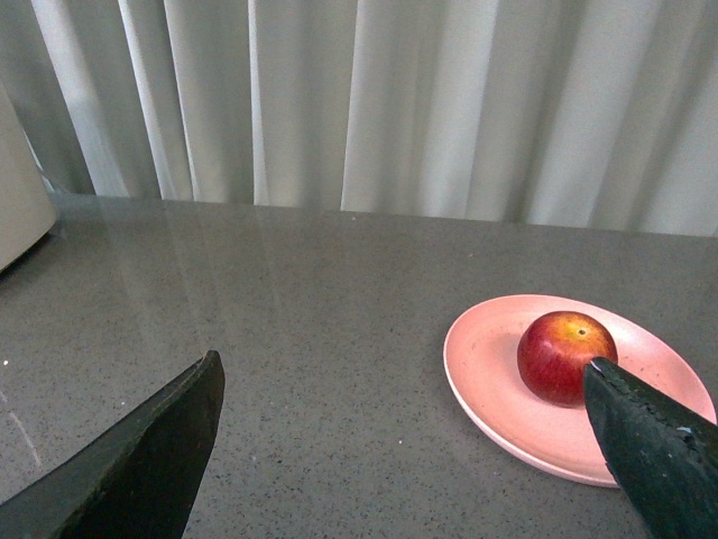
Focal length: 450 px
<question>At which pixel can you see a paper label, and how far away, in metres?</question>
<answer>not in the image</answer>
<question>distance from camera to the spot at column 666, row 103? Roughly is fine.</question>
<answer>about 0.61m</answer>
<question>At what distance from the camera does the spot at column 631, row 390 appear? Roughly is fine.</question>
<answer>about 0.09m</answer>
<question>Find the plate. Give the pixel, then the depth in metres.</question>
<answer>column 494, row 393, 0.41m</answer>
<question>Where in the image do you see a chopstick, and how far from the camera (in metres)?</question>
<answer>chopstick not visible</answer>
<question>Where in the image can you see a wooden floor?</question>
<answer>no wooden floor visible</answer>
